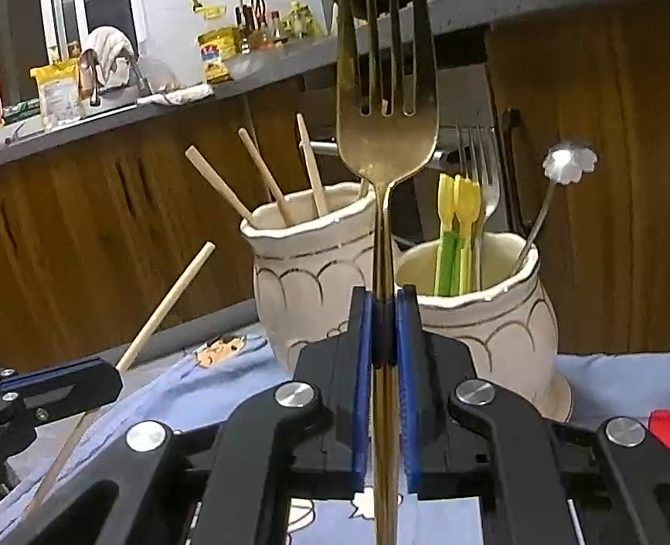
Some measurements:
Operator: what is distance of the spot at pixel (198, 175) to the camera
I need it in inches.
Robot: 54.7
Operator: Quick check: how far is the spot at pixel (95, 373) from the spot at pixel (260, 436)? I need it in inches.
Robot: 5.2
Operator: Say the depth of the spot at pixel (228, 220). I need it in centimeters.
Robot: 147.3
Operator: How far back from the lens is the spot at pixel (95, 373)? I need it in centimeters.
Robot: 17.5
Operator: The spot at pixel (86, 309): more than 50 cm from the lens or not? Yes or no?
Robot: yes
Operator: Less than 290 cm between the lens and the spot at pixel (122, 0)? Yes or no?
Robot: yes
